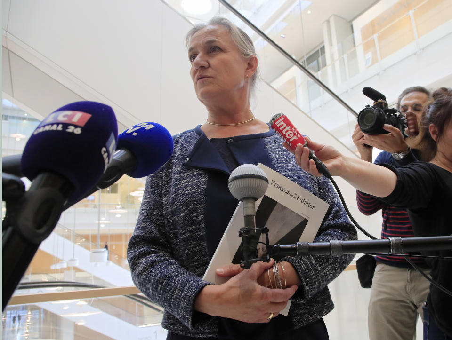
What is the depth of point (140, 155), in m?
0.413
